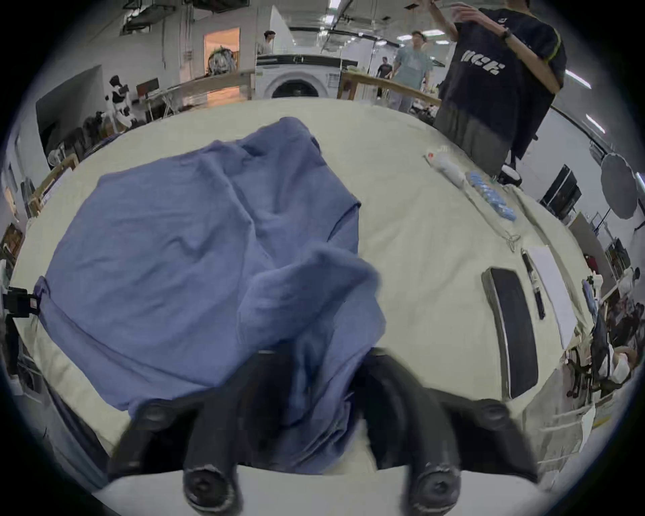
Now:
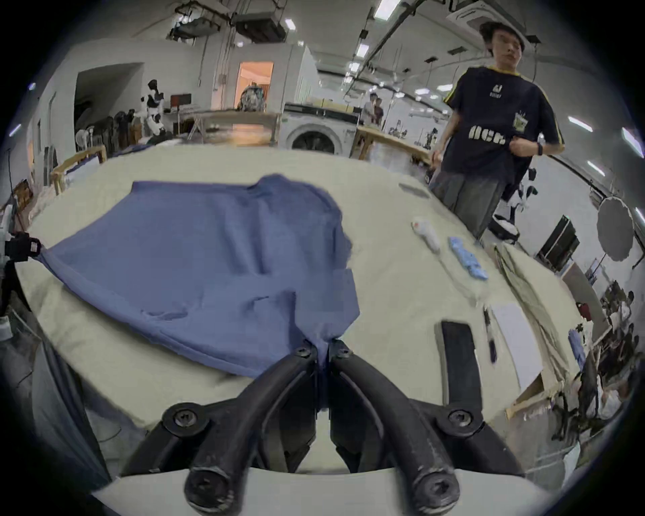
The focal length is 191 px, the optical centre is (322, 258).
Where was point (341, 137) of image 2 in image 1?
[325, 81]
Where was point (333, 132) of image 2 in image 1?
[314, 78]
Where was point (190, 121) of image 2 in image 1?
[162, 105]
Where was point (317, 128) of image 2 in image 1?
[296, 76]
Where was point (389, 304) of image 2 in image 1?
[426, 251]
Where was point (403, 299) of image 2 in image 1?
[440, 242]
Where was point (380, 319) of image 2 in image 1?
[419, 274]
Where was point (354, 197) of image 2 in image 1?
[352, 131]
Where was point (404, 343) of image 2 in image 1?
[455, 304]
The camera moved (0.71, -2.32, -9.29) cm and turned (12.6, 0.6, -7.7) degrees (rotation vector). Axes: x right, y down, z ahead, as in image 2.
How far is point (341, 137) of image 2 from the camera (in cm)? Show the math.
In image 1: (325, 81)
Lens distortion: too large to triangulate
Depth ≈ 128.6 cm
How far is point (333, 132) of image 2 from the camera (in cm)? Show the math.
In image 1: (314, 78)
Lens distortion: too large to triangulate
Depth ≈ 126.0 cm
